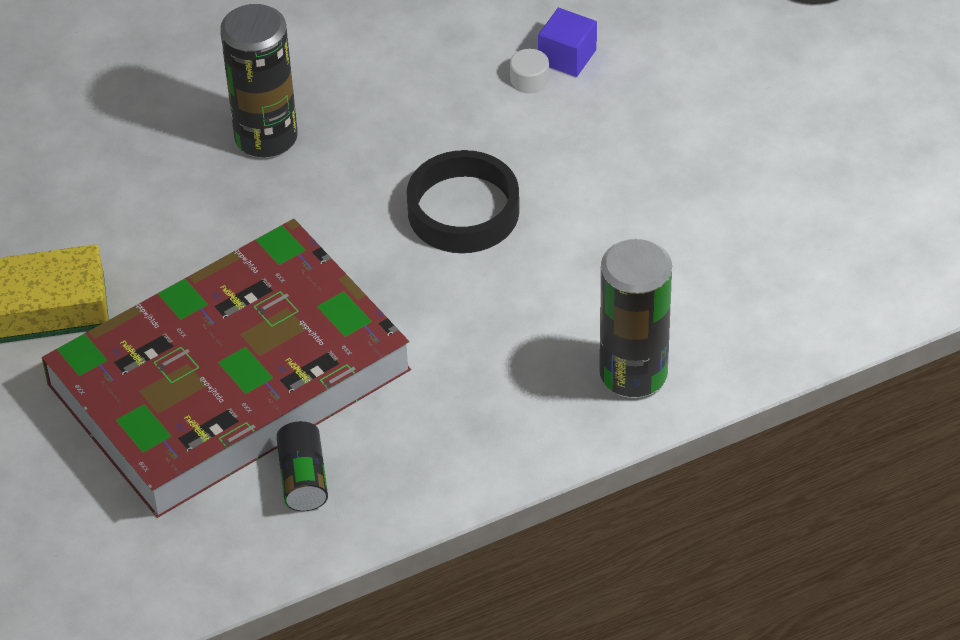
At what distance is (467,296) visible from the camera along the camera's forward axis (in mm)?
2305

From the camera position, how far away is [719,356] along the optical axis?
2260mm

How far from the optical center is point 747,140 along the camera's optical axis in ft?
7.892

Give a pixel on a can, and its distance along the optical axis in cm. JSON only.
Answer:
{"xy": [635, 317], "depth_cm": 215.6}

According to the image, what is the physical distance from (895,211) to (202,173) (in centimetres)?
57.0

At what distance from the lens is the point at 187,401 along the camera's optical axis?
220.0 centimetres

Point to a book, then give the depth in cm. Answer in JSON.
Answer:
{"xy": [225, 365], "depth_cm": 222.1}

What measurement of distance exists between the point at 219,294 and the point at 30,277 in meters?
0.151

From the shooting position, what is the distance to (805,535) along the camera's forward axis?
3.033 m

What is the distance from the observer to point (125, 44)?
2495mm

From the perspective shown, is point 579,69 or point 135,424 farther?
point 579,69

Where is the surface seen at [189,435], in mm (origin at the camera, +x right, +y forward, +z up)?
(-219, 2179, -87)

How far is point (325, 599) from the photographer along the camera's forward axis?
84.25 inches

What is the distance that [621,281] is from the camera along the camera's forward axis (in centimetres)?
213.6

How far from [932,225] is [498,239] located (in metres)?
0.351

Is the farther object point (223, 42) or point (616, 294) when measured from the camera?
point (223, 42)

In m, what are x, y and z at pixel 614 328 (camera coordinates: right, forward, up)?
(0.101, 2.175, -0.006)

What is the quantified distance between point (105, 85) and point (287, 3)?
0.179 meters
